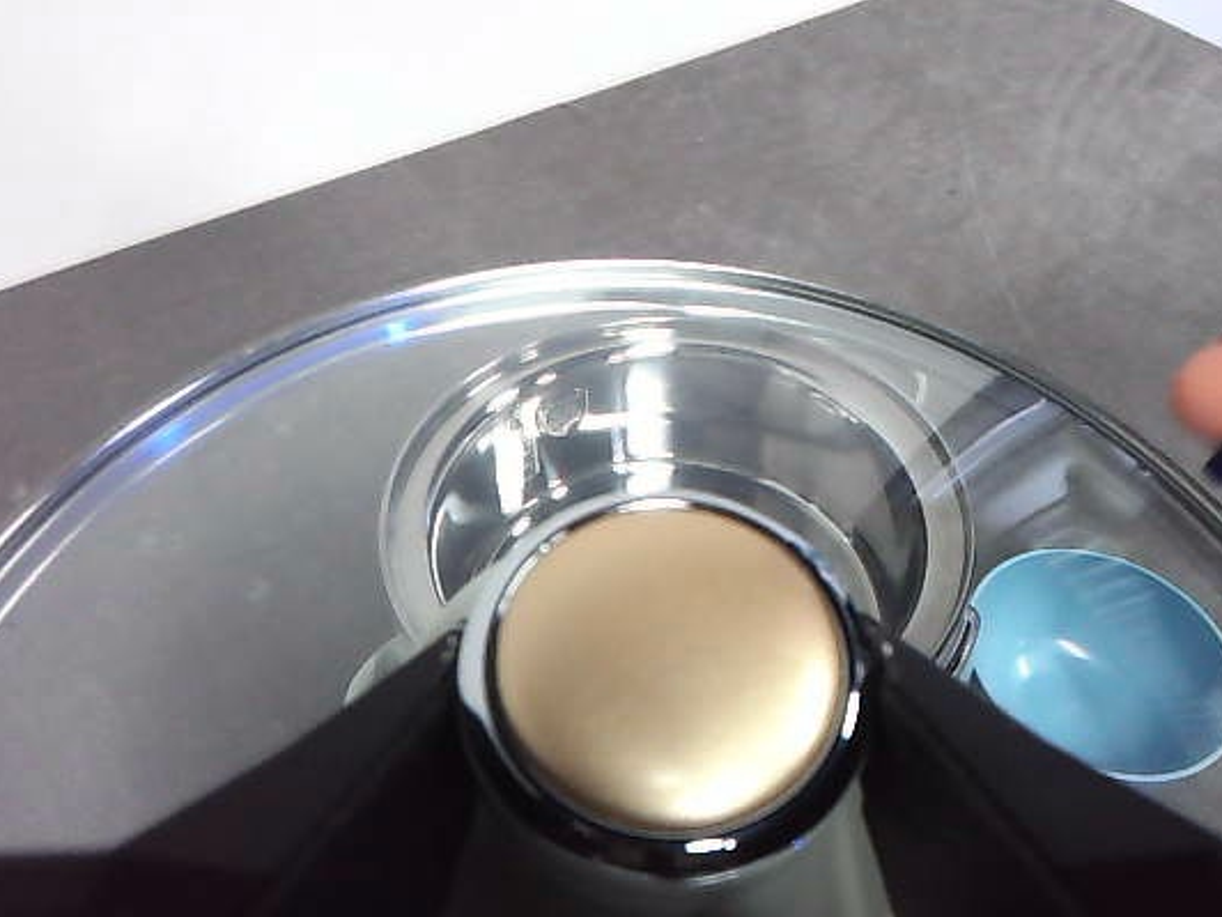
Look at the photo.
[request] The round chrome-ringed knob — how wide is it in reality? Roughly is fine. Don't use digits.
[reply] thirty-six millimetres
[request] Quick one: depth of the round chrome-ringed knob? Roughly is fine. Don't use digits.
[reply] one hundred three millimetres
